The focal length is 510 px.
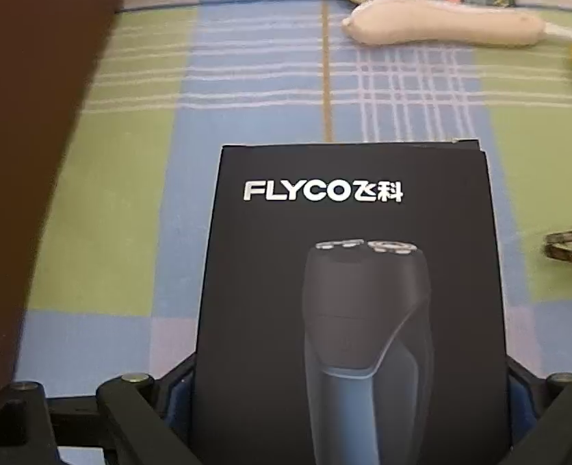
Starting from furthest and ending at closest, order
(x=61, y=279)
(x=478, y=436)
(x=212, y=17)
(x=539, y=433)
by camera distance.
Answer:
(x=212, y=17) → (x=61, y=279) → (x=478, y=436) → (x=539, y=433)

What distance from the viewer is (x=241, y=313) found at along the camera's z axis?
108 mm

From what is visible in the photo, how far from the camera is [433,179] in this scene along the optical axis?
115mm

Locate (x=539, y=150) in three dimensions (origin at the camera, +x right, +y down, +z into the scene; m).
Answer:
(0.114, -0.038, 0.208)

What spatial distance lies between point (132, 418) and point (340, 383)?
3.8 cm

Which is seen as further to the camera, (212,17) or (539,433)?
(212,17)

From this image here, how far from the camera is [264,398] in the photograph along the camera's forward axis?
0.100 meters

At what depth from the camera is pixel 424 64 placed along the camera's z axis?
231 mm

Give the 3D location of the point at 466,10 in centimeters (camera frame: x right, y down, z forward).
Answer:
(9.0, -11.5, 23.3)

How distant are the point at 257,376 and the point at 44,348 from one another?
0.399ft

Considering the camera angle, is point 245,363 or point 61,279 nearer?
point 245,363

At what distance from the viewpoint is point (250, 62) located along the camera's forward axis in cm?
23.7

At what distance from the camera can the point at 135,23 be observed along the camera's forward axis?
0.254 m

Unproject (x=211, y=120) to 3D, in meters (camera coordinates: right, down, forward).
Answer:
(-0.034, -0.050, 0.223)

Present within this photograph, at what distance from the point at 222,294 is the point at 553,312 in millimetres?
135

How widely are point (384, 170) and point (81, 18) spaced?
18.2cm

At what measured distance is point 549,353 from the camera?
170mm

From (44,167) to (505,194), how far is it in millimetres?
197

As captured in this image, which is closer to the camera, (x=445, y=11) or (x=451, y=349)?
(x=451, y=349)

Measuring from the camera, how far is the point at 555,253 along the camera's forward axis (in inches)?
7.11

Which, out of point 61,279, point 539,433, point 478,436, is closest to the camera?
point 539,433

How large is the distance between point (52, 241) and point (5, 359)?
0.055m

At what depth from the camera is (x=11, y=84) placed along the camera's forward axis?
0.169 meters
